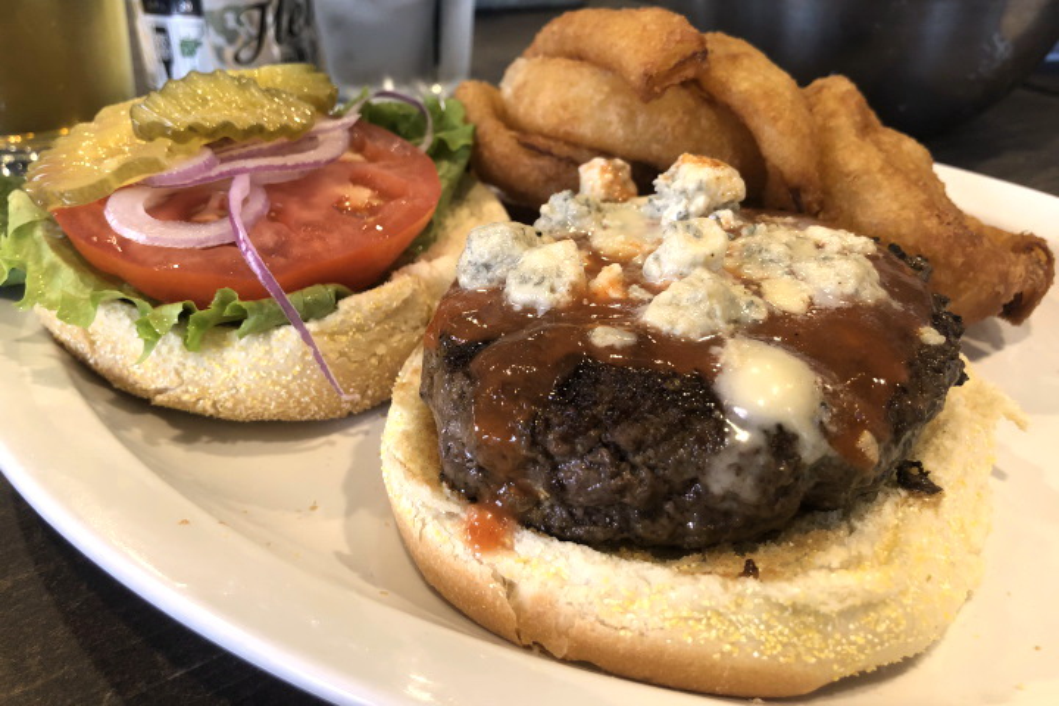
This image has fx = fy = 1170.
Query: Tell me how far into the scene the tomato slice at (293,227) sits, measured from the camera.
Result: 28.2 cm.
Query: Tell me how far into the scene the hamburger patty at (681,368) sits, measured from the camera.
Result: 20.9 cm.
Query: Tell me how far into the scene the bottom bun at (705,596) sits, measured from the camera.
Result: 20.5 cm.
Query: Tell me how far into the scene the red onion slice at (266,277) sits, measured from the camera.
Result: 26.6 cm.
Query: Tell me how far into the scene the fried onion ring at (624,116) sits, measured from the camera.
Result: 31.7 cm.
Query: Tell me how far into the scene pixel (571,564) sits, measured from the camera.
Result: 21.0 cm.
